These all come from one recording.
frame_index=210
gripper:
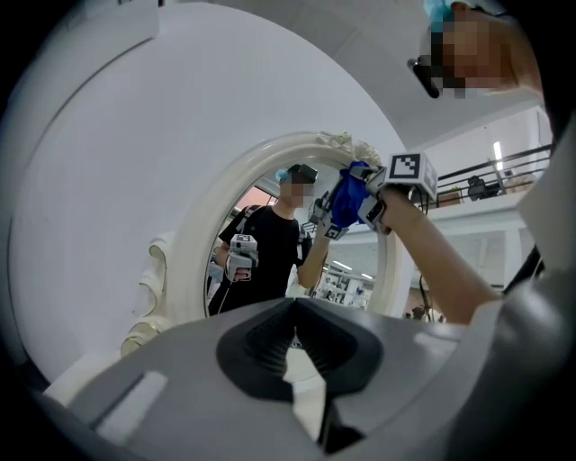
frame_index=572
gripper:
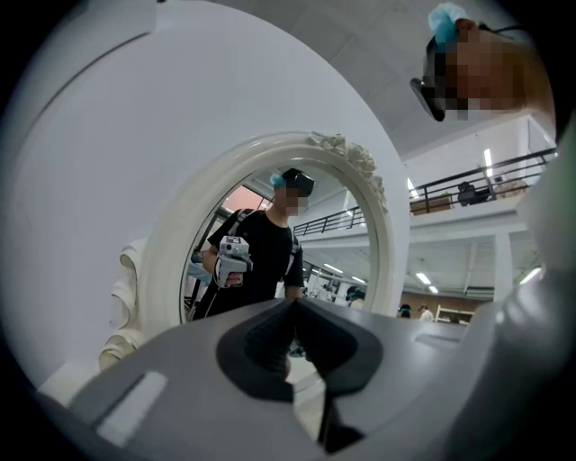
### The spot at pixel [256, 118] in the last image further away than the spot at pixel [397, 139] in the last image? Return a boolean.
False

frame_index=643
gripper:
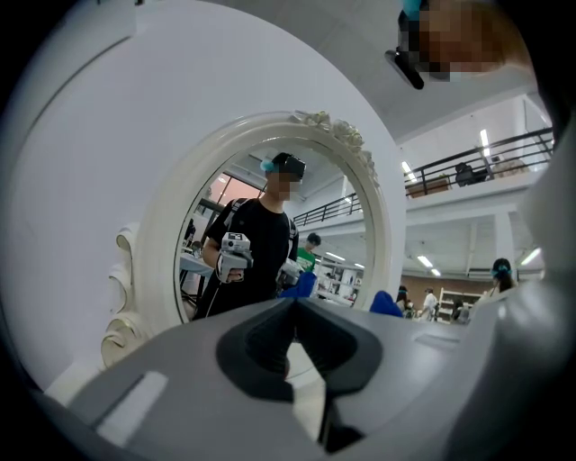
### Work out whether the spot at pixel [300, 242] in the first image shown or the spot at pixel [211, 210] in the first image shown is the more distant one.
spot at pixel [300, 242] in the first image shown

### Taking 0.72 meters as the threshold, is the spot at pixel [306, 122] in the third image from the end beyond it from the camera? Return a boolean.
False

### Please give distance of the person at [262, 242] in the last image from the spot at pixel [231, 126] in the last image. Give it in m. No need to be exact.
0.53

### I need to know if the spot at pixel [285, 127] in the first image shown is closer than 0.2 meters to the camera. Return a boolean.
False

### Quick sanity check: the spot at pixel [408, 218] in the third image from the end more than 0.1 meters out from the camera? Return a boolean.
True

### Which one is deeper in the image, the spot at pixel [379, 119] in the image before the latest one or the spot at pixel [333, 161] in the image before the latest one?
spot at pixel [379, 119] in the image before the latest one

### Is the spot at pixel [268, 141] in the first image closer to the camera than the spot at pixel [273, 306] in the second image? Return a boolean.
False

